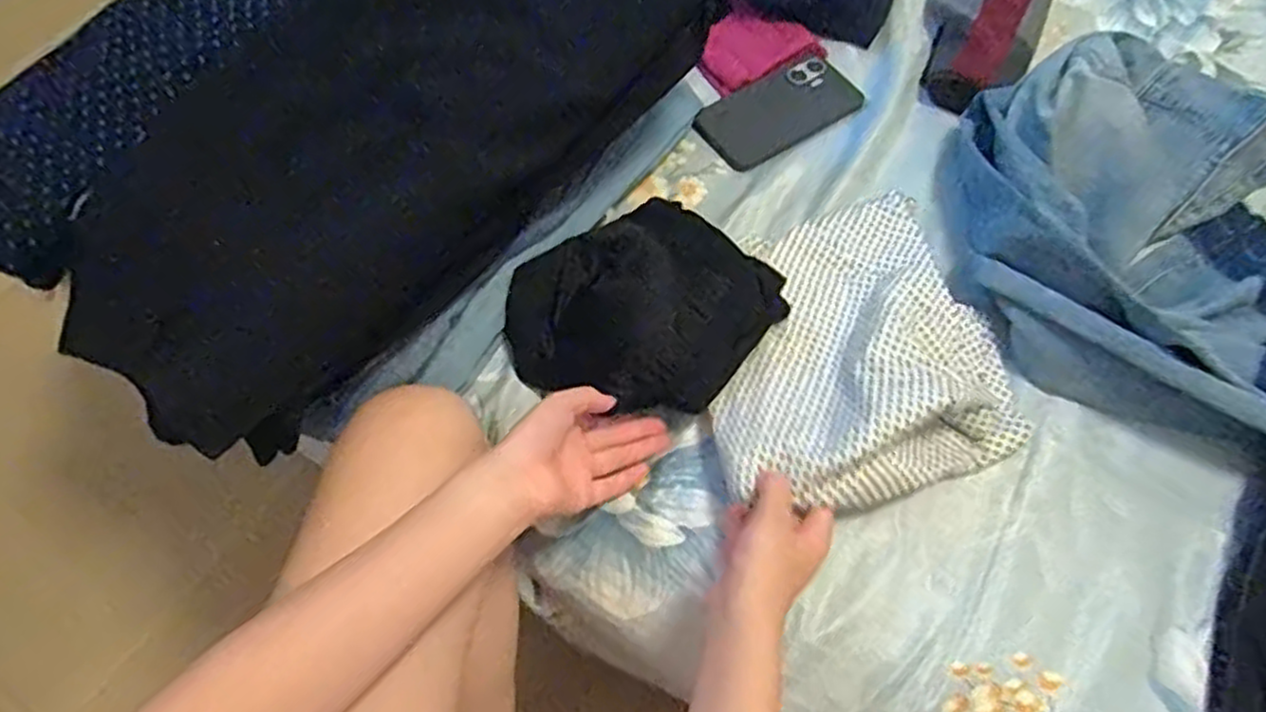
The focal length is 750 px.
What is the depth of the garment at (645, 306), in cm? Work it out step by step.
Edges: (505, 306), (789, 306)
Real span across the view ≈ 21.7 cm
Apparent span = 789 - 505 = 284 px
Depth = focal length × real span / apparent span = 750 × 21.7 / 284 = 57.3 cm
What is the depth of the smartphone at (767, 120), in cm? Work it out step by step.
Edges: (711, 147), (844, 76)
Real span across the view ≈ 14.9 cm
Apparent span = √((844 - 711)² + (147 - 76)²) = 151 px
Depth = focal length × real span / apparent span = 750 × 14.9 / 151 = 74.0 cm
